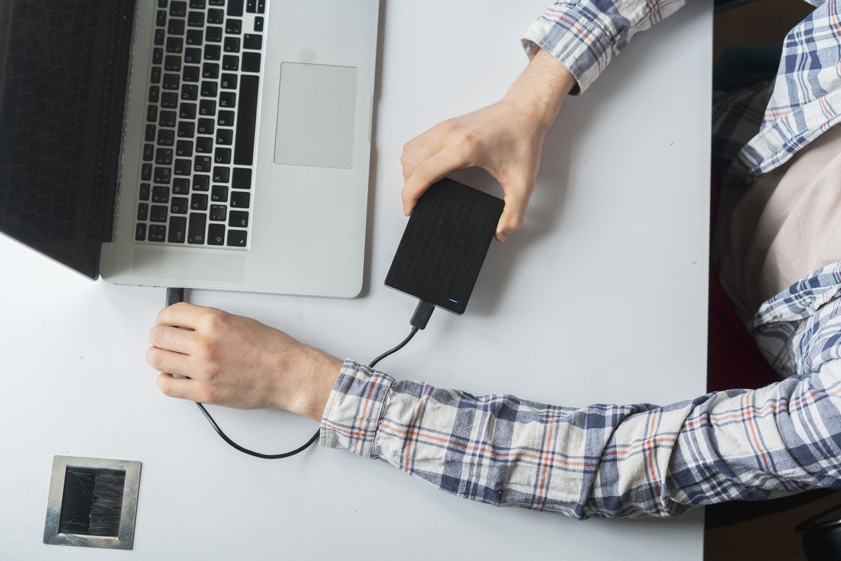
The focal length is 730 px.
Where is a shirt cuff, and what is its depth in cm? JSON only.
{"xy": [355, 408], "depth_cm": 65.4}
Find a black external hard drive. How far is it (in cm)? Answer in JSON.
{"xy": [446, 245], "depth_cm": 67.6}
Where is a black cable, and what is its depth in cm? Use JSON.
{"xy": [416, 324], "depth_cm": 67.9}
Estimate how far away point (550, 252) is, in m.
0.708
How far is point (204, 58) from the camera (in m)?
0.717
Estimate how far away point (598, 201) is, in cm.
71.6
